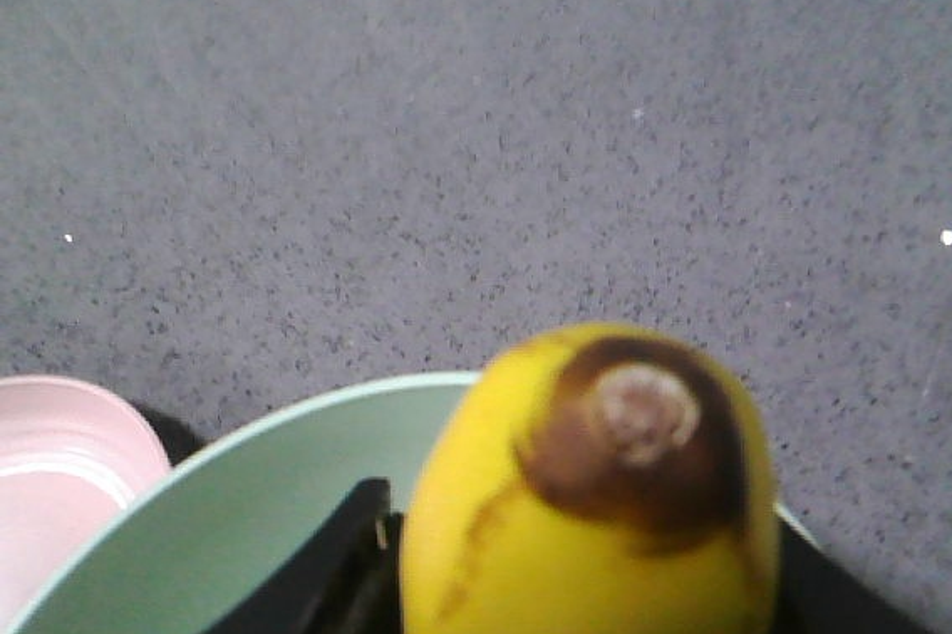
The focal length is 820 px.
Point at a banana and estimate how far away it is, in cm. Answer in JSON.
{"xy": [590, 571], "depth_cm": 6.7}
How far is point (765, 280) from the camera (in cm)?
32.7
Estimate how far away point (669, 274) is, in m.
0.34
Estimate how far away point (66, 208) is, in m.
0.45
